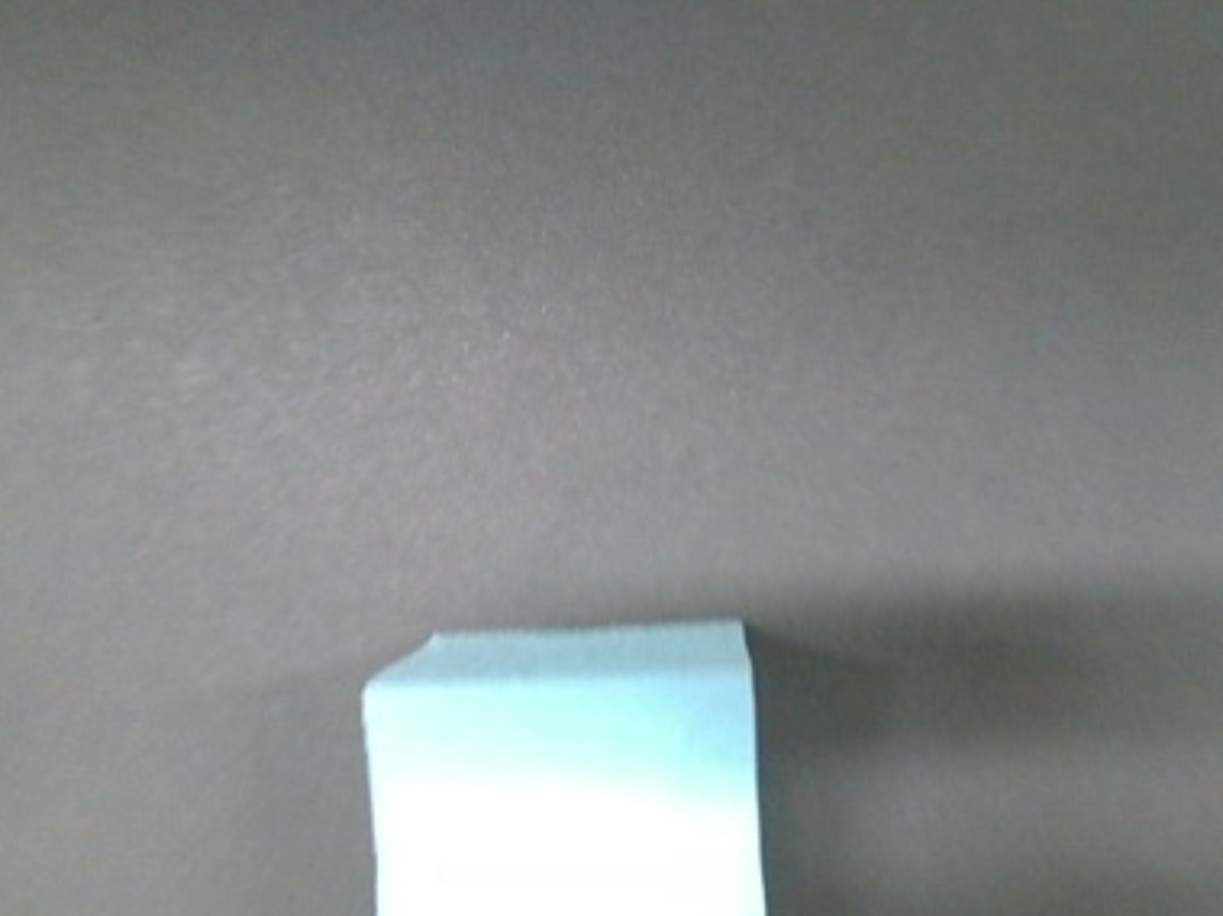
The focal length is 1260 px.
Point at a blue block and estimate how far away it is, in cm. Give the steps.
Location: (576, 862)
Edge pixels: (374, 870), (764, 846)
Apparent size = sqrt((764 - 374)^2 + (870 - 846)^2) = 391 px
Actual size: about 5.5 cm
Depth = focal length * actual size / apparent size = 1260 * 5.5 / 391 = 17.7 cm
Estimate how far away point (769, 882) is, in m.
0.240
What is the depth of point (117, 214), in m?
0.228
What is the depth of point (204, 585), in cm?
23.5
